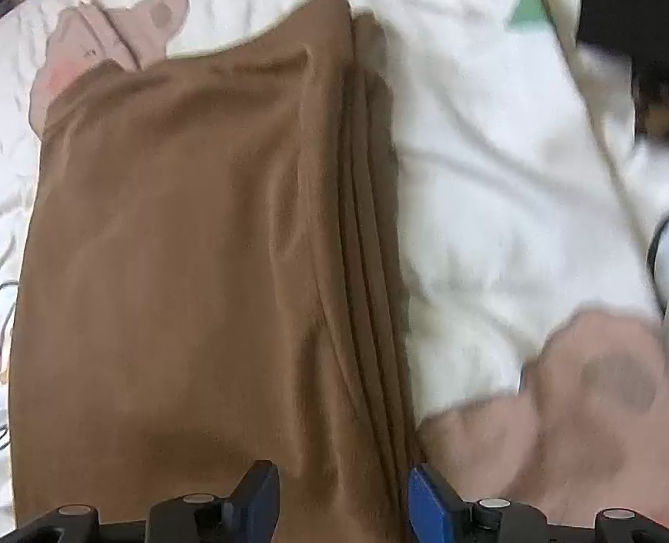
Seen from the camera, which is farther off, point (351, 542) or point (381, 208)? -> Point (381, 208).
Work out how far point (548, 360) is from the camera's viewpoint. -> 239 millimeters.
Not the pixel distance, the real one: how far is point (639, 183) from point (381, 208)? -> 129 millimeters.
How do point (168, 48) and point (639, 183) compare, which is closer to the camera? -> Point (639, 183).
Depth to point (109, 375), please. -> 308 millimeters.
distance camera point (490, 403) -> 245 millimeters.
